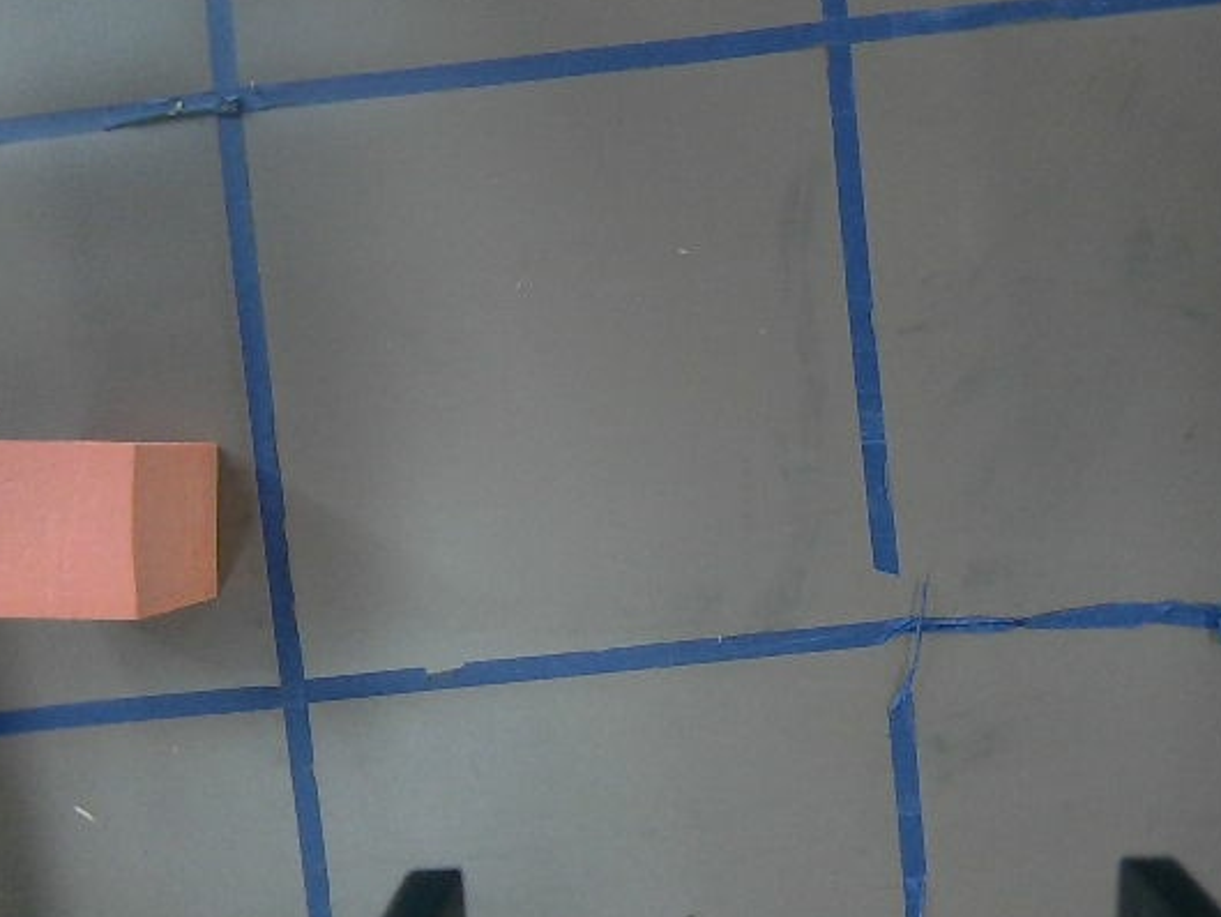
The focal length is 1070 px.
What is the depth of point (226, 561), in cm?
43.2
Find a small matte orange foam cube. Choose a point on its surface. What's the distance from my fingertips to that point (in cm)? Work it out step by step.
Where the fingertips would meet: at (784, 888), depth ≈ 16.0 cm
Small matte orange foam cube: at (88, 528), depth ≈ 37.1 cm
Ahead = object depth - fingertip depth = 37.1 - 16.0 = 21.1 cm
Right of the fingertips ≈ -22.6 cm
Down from the fingertips ≈ -4.9 cm
Straight-line distance = √(ahead² + right² + down²) = √(21.1² + (-22.6)² + (-4.9)²) = 31.3 cm
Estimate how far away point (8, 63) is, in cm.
42.0
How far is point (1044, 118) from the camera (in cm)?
41.6
